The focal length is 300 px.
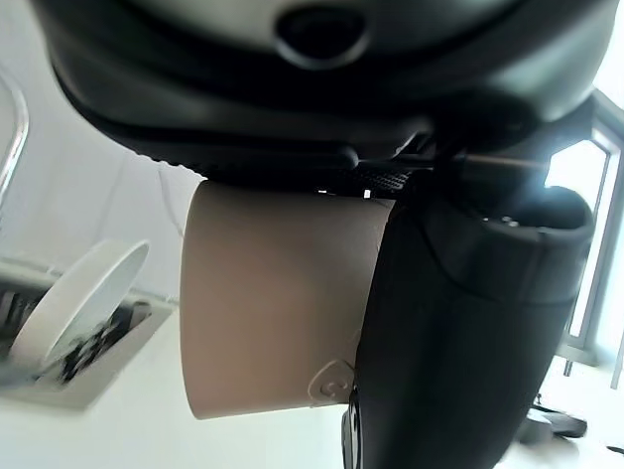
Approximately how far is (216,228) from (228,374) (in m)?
0.041

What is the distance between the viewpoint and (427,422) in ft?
0.203

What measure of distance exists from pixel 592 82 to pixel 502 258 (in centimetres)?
3.4

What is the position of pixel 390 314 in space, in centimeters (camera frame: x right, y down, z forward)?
(1.7, 1.8, 6.5)

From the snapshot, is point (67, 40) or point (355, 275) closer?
point (67, 40)

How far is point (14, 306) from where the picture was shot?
1.415ft

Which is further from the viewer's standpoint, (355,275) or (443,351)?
(355,275)

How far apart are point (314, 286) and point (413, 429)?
41 mm

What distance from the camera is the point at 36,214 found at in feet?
1.907

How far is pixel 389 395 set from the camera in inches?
2.64

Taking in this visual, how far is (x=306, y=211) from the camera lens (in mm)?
88

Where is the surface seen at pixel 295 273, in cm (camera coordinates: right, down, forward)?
(-0.5, 1.1, 8.4)

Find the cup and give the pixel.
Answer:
(275,294)

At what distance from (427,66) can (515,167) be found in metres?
0.024

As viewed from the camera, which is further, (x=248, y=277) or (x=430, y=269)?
(x=248, y=277)

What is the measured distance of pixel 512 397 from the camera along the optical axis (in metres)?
0.057

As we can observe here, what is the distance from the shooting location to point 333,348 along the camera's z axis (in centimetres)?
8.3

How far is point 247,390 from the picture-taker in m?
0.085
